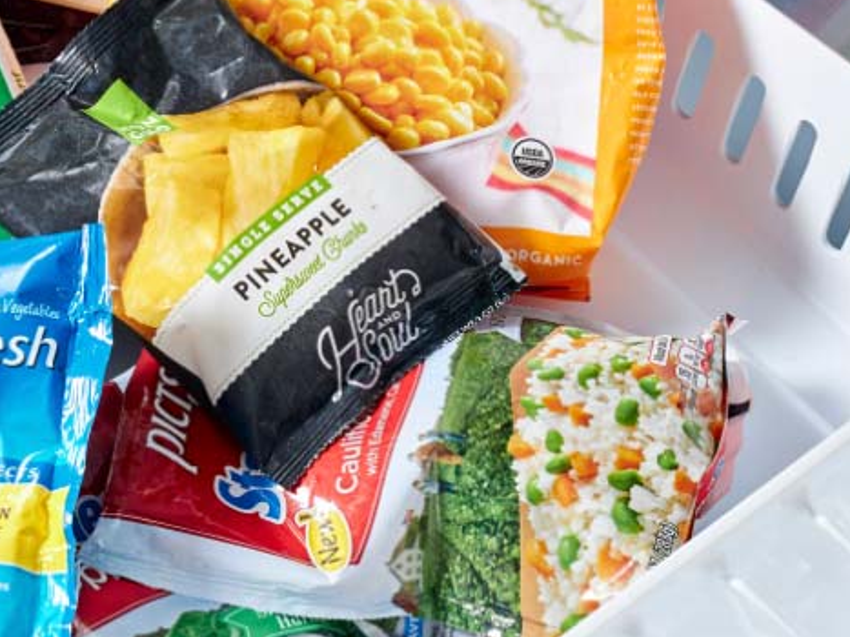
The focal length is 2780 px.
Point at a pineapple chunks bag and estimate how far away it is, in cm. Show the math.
Pixel: (237, 217)
Edge pixels: (51, 64), (417, 359)
Apparent size = √((417 − 51)² + (359 − 64)²) = 470 px
Real size ≈ 15.0 cm
Distance = focal length × real size / apparent size = 2780 × 15.0 / 470 = 88.7 cm
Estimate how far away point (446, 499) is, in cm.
85.7
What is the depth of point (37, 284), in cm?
86.4
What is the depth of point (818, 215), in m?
0.882
